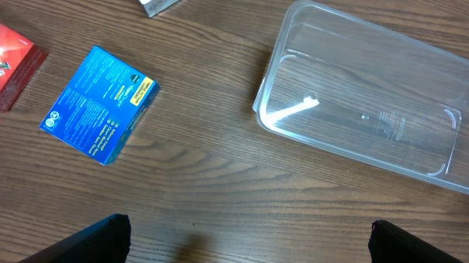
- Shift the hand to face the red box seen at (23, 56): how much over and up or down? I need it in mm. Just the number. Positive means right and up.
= [-245, 34]
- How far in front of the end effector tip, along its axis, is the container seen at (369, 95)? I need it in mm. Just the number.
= 273
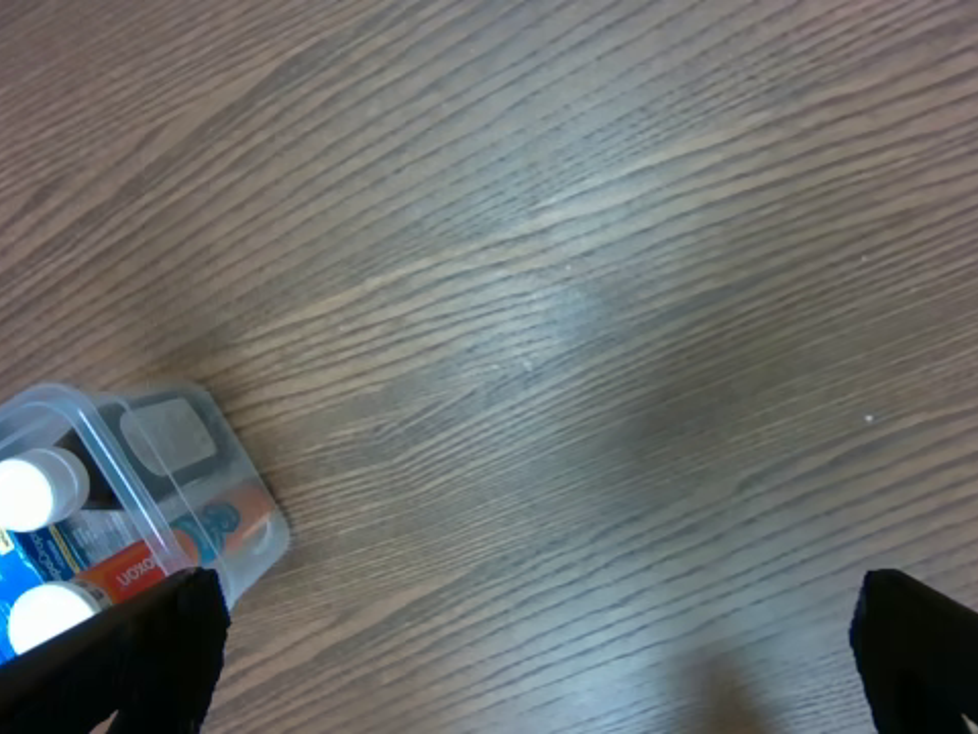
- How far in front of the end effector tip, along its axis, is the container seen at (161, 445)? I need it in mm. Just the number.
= 191
